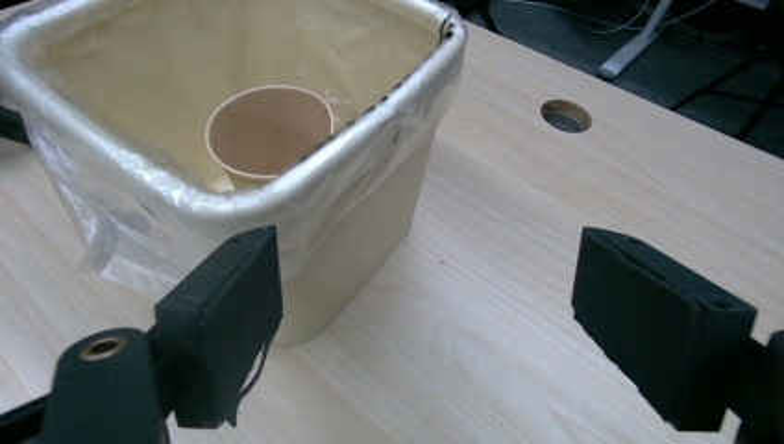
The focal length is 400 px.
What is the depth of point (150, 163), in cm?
13.2
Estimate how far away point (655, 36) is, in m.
1.608
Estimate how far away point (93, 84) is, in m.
0.201
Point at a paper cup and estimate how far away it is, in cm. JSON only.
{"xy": [269, 130], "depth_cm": 26.6}
